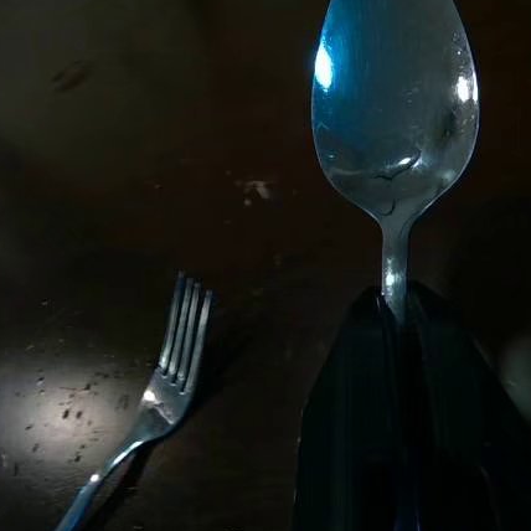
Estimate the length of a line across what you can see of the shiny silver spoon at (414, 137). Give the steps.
Real size ≈ 4.0 cm
Edges: (314, 137), (475, 137)
Apparent size = 475 - 314 = 161 px
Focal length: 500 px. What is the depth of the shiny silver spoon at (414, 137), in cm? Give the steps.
Depth = focal length · real size / apparent size = 500 · 4.0 / 161 = 12.4 cm
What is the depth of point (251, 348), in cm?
15.5
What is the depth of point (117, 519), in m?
0.14
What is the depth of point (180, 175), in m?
0.21
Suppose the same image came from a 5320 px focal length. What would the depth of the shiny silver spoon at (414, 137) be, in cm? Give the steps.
Depth = focal length · real size / apparent size = 5320 · 4.0 / 161 = 132.2 cm
